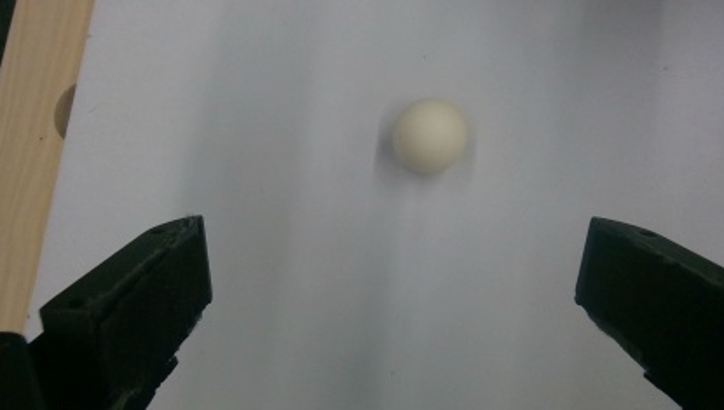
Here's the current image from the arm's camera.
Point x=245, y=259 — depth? 236 millimeters
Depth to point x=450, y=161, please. 201 millimeters
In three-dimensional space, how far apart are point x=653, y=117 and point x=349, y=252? 189 millimeters
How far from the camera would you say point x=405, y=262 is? 222 millimeters
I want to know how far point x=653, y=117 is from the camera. 213 millimeters
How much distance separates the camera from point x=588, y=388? 201 millimeters
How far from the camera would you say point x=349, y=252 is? 228 millimeters
